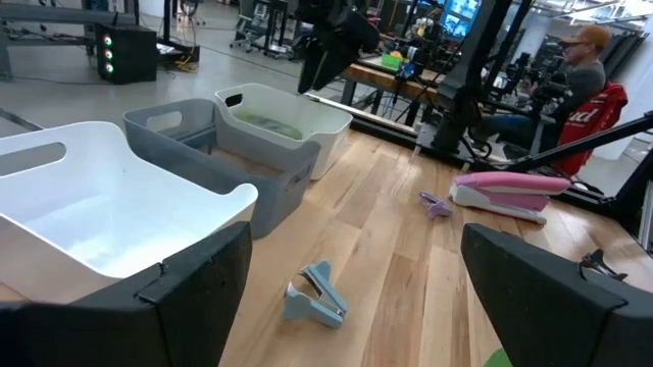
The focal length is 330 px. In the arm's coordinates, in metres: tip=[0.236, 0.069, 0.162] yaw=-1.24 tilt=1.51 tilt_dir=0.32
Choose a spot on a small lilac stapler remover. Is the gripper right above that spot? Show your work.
Small lilac stapler remover: at (436, 205)
Going straight down, the gripper lands: below the picture
Offset right in the picture ≈ 0.180 m
Offset up in the picture ≈ 0.346 m
Picture right, in the arm's axes = (cos(yaw), sin(yaw)) = (cos(-1.24), sin(-1.24)) = (0.325, -0.946)
Picture up, in the arm's axes = (-sin(yaw), cos(yaw)) = (0.946, 0.325)
Move = offset right × picture right + offset up × picture up = 0.180 × (0.325, -0.946) + 0.346 × (0.946, 0.325) = (0.386, -0.058) m
Goal = tip + move = (0.236, 0.069) + (0.386, -0.058) = (0.622, 0.011) m
Length of the move = √(0.386² + (-0.058)²) = 0.390 m
Lined up (within 0.02 m)? 0.390 ≥ 0.02, so no
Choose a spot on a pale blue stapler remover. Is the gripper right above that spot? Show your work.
Pale blue stapler remover: at (324, 309)
Going straight down, the gripper lands: below the picture
Offset right in the picture ≈ 0.019 m
Offset up in the picture ≈ 0.118 m
Picture right, in the arm's axes = (cos(yaw), sin(yaw)) = (cos(-1.24), sin(-1.24)) = (0.325, -0.946)
Picture up, in the arm's axes = (-sin(yaw), cos(yaw)) = (0.946, 0.325)
Move = offset right × picture right + offset up × picture up = 0.019 × (0.325, -0.946) + 0.118 × (0.946, 0.325) = (0.118, 0.020) m
Goal = tip + move = (0.236, 0.069) + (0.118, 0.020) = (0.354, 0.089) m
Length of the move = √(0.118² + 0.020²) = 0.120 m
Lined up (within 0.02 m)? 0.120 ≥ 0.02, so no
